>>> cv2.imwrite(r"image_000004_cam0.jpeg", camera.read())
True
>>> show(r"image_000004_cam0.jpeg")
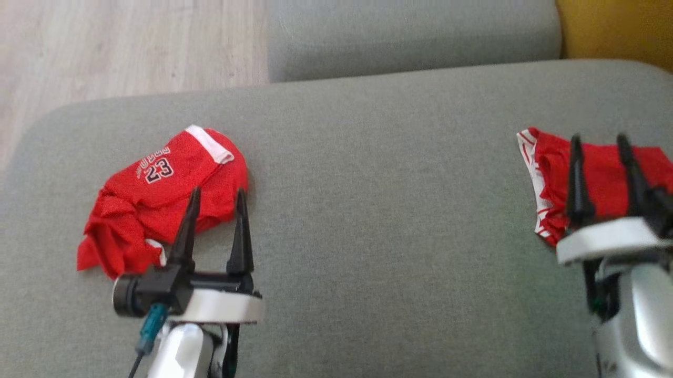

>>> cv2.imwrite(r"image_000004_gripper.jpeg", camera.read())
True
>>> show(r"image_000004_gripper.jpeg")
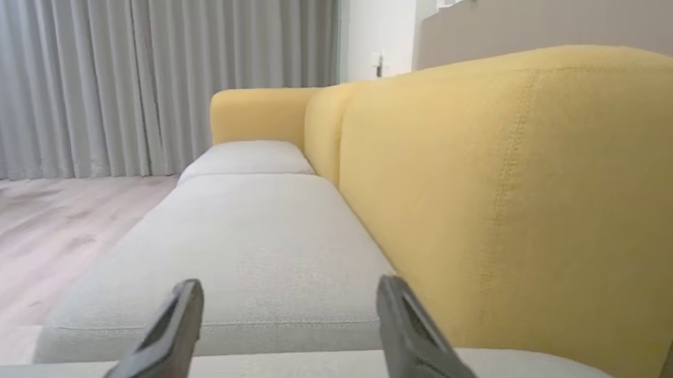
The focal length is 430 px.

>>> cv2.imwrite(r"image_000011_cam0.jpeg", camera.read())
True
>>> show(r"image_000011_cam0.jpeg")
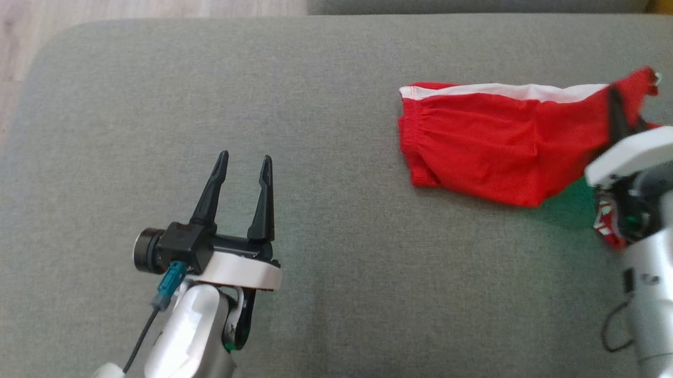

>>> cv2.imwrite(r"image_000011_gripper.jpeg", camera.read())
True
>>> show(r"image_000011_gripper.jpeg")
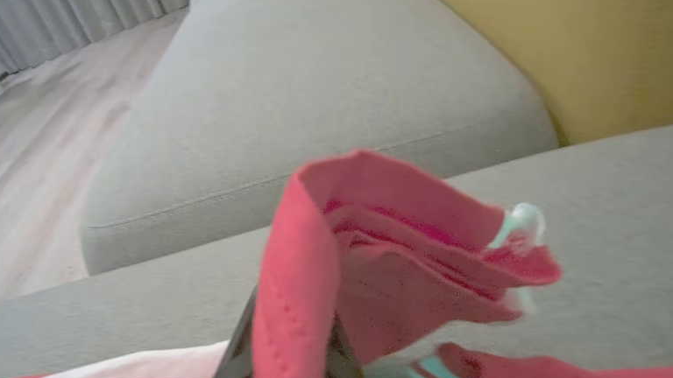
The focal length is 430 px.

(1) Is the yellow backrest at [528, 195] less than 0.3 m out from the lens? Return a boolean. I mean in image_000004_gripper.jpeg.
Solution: False
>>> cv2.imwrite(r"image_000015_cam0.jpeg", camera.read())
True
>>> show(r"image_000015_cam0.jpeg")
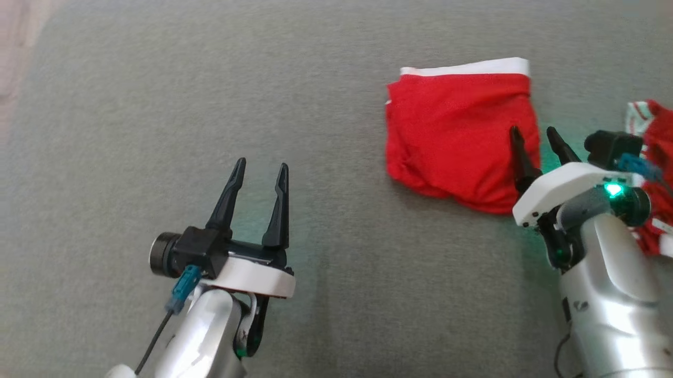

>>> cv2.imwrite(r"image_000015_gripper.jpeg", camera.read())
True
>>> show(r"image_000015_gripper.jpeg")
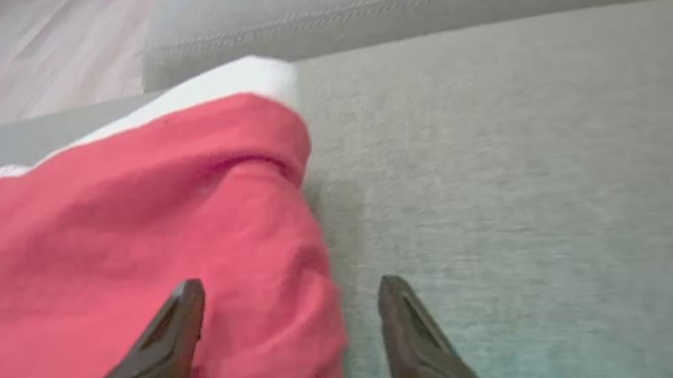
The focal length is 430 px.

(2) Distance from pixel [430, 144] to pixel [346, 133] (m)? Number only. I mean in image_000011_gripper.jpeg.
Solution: 0.08
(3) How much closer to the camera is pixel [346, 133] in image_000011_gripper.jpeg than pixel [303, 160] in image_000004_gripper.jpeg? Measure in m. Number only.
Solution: 1.53
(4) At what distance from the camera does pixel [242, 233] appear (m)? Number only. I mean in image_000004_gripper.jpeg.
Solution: 0.80
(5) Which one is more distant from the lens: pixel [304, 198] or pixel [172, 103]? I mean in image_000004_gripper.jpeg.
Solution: pixel [172, 103]
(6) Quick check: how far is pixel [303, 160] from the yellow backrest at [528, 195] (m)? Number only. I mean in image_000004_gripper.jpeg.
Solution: 1.52
